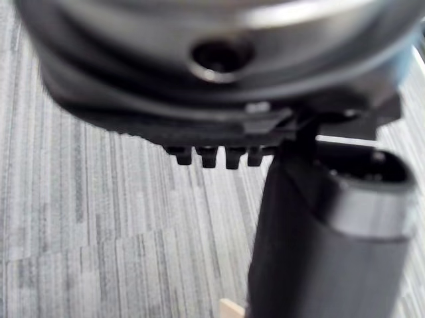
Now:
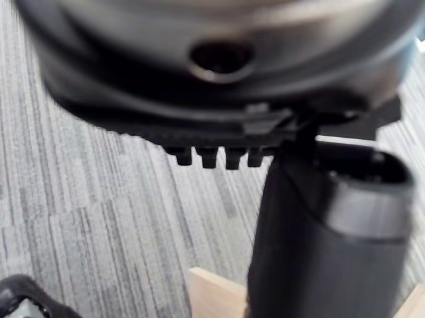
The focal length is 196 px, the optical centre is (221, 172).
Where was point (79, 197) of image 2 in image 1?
[138, 224]
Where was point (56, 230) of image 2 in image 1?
[119, 252]
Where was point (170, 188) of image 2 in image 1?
[207, 223]
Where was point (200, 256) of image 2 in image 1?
[225, 286]
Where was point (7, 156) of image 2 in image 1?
[89, 187]
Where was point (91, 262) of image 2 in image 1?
[143, 282]
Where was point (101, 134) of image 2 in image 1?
[158, 172]
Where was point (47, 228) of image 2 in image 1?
[113, 249]
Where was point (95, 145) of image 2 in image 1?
[154, 180]
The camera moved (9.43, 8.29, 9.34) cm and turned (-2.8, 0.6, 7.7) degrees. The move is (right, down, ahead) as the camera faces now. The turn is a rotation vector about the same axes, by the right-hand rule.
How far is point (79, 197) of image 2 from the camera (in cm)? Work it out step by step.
In image 1: (138, 224)
Lens distortion: small
Corrected for the turn = (138, 224) rotated by (2.8, -0.6, -7.7) degrees = (144, 225)
Shift in x = 144 - 79 = 65 px
Pixels from centre = 144 - 221 = -77 px
Depth = (focal length × move right - pixels from centre × move ahead) / shift = (196 × 9.43 - (-77) × 9.34) / 65 = (1848.28 - (-719.18)) / 65 = 2567.46 / 65 = 39.5 cm
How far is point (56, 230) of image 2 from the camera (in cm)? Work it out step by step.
In image 1: (119, 252)
Lens distortion: small
Corrected for the turn = (119, 252) rotated by (2.8, -0.6, -7.7) degrees = (129, 254)
Shift in x = 129 - 56 = 73 px
Pixels from centre = 129 - 221 = -92 px
Depth = (focal length × move right - pixels from centre × move ahead) / shift = (196 × 9.43 - (-92) × 9.34) / 73 = (1848.28 - (-859.28)) / 73 = 2707.56 / 73 = 37.1 cm
